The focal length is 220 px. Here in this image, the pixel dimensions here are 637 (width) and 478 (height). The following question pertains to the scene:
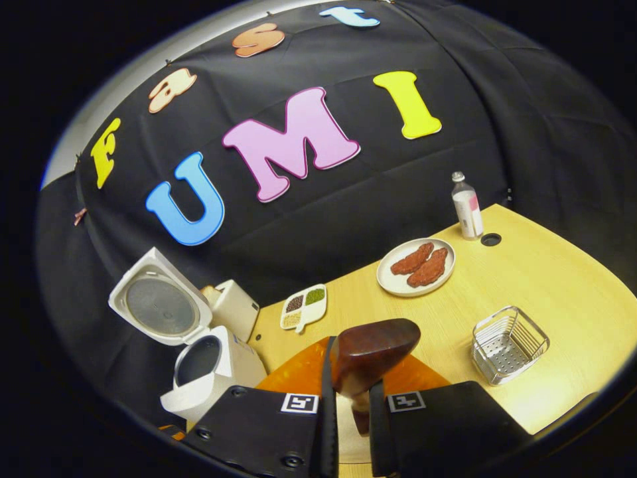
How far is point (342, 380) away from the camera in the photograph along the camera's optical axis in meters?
0.071

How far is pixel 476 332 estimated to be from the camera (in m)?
0.196

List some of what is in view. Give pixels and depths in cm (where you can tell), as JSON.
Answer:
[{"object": "holder", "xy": [509, 344], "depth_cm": 17.6}, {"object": "small bottle", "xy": [467, 207], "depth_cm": 41.0}, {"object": "white box", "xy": [232, 305], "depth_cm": 61.2}, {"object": "cooker", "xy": [202, 361]}, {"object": "spoon", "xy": [375, 352], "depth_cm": 6.1}]

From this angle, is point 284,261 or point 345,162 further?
point 284,261

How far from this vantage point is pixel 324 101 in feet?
1.781

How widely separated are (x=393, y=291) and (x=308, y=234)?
365 mm

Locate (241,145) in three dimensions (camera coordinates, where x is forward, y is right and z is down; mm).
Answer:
(594, -257, -337)

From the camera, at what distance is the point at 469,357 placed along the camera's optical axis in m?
0.219

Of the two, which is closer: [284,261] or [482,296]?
[482,296]

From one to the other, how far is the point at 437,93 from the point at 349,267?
2.726ft

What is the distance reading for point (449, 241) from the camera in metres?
0.509

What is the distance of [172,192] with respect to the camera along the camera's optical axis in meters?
0.621

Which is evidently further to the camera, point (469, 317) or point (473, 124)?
point (473, 124)

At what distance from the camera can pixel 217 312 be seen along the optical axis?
54.6cm

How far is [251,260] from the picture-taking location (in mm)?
745

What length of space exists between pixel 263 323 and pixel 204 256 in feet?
1.174

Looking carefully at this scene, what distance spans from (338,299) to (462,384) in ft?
1.733

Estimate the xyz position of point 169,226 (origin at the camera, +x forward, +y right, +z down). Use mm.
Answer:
(658, -570, -58)
